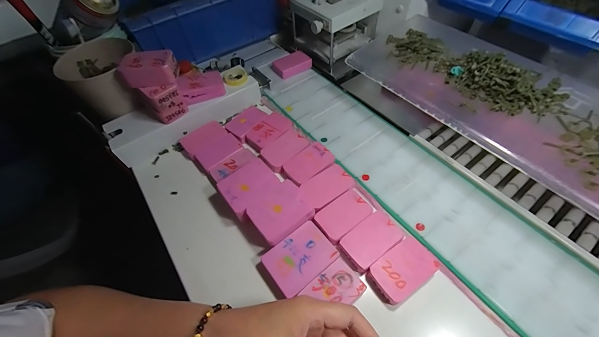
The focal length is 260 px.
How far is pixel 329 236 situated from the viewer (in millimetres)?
323

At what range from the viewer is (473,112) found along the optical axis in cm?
30.8

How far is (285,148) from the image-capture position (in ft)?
1.324

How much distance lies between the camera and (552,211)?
34.1 cm

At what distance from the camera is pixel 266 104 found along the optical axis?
1.606 ft

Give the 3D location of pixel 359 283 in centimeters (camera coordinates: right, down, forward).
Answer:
(6.6, 12.7, 28.7)

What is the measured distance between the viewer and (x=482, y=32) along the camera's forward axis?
0.564 m

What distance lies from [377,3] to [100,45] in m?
0.497

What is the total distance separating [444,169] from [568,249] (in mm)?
159

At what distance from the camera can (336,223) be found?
33.0 cm

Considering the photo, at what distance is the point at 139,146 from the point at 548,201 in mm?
596

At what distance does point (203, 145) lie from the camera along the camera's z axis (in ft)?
1.389

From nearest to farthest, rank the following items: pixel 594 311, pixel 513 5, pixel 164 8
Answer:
pixel 594 311 → pixel 513 5 → pixel 164 8

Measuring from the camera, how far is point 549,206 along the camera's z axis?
346 mm

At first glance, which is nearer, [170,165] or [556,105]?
[556,105]

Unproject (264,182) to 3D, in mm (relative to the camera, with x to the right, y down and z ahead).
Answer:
(-46, 19, 344)

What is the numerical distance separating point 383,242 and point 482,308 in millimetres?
121

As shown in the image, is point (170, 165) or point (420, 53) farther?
point (170, 165)

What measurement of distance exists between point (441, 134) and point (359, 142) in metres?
0.138

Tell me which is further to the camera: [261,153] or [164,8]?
[164,8]

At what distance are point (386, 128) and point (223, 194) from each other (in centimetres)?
27.8

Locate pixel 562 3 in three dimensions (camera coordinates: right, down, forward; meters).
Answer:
(0.360, -0.226, 0.356)

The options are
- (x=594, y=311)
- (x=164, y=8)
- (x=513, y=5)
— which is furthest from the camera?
(x=164, y=8)
